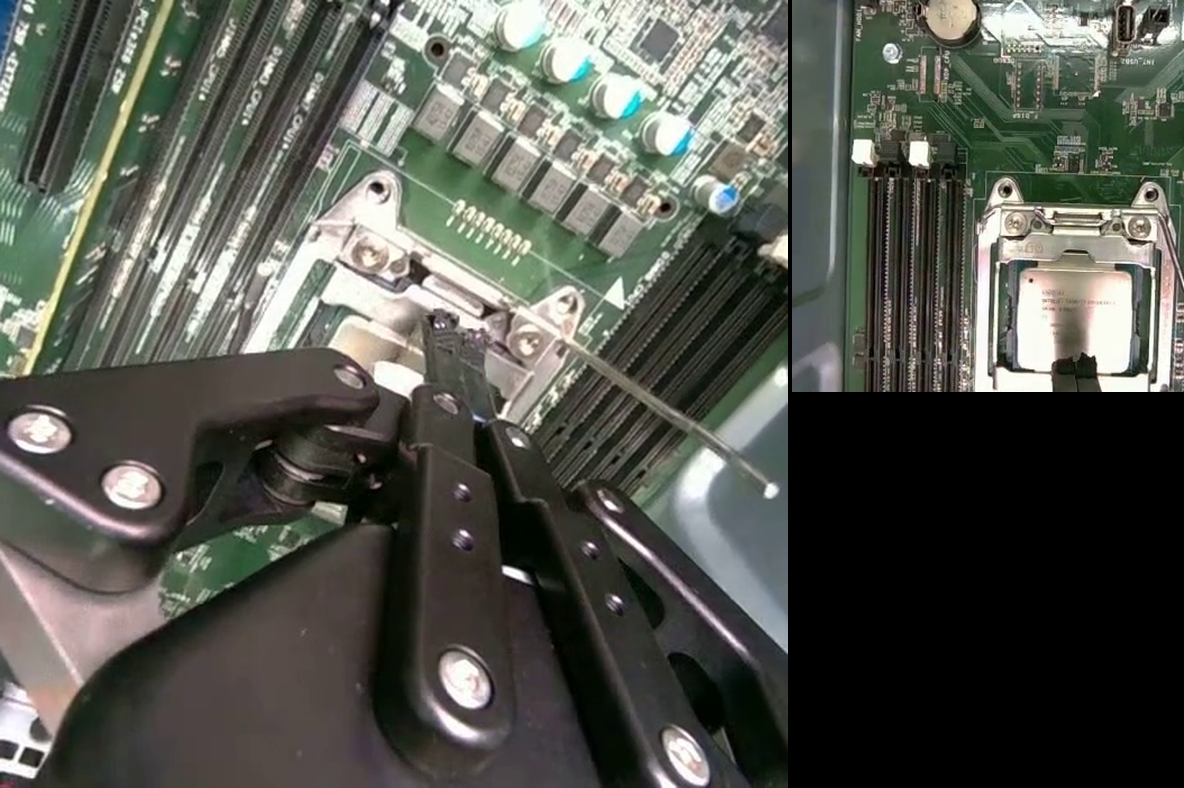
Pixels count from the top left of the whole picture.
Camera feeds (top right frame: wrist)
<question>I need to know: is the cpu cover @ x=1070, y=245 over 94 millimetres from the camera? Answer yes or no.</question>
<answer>Yes.</answer>
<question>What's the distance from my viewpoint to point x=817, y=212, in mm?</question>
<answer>That's 166 millimetres.</answer>
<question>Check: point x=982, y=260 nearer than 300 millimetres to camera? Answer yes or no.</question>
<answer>Yes.</answer>
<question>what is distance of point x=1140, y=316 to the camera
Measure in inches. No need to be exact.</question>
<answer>About 6 inches from the camera.</answer>
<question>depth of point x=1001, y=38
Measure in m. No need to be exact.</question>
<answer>I'd say 0.17 metres.</answer>
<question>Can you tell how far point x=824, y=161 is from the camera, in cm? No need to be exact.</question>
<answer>Maybe 17 centimetres.</answer>
